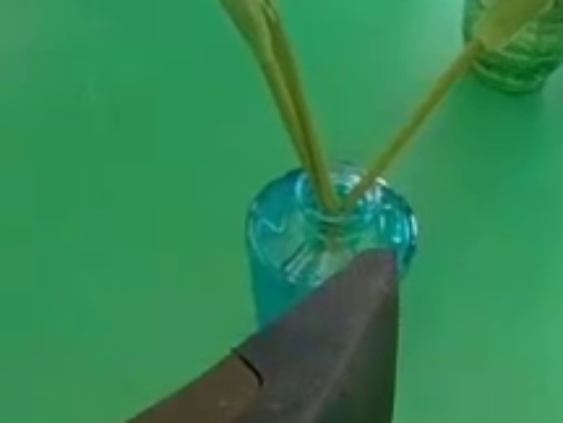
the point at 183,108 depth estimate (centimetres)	50.9
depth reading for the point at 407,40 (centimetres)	56.9
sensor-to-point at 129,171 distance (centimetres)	47.1
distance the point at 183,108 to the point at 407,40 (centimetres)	16.5
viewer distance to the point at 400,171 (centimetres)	48.3
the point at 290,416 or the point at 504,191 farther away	point at 504,191
